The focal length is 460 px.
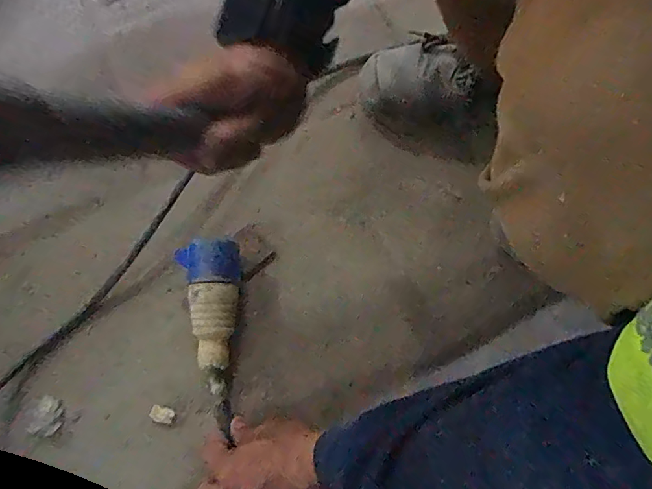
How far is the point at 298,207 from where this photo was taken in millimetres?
505

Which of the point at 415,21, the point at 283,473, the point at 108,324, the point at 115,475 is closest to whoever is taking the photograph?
the point at 283,473

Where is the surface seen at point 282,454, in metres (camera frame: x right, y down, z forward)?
(-0.034, 0.164, 0.356)

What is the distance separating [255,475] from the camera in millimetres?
358

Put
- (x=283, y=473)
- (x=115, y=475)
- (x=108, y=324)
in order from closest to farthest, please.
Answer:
(x=283, y=473)
(x=115, y=475)
(x=108, y=324)

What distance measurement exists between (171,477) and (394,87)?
449mm

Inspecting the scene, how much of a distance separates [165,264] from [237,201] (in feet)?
0.337

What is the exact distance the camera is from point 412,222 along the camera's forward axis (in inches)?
19.60

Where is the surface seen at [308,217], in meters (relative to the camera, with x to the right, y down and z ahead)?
(-0.019, -0.030, 0.505)

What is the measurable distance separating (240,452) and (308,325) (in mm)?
148

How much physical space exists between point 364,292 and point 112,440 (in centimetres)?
28.4

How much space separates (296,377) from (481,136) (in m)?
0.315

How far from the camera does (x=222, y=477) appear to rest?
0.363 metres

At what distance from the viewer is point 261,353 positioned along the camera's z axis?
0.463m

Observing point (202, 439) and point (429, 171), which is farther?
point (429, 171)

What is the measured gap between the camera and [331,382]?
0.456 meters

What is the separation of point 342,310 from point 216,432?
17.1 centimetres

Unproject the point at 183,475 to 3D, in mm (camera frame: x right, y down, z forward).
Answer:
(-132, 213, 422)

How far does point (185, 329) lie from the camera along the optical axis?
0.468m

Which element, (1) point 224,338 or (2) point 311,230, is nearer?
(1) point 224,338

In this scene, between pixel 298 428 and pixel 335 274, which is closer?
pixel 298 428

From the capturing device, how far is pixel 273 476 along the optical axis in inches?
13.93

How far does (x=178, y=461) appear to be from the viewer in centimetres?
42.7
